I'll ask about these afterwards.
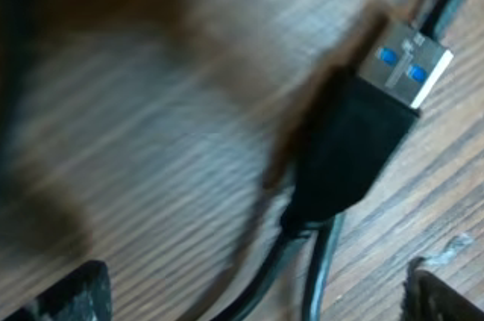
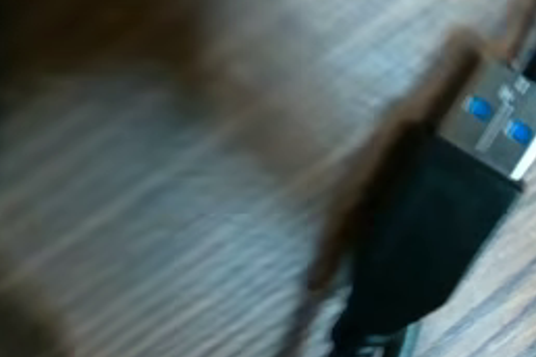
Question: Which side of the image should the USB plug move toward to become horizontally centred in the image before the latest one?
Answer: left

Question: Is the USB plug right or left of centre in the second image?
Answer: right

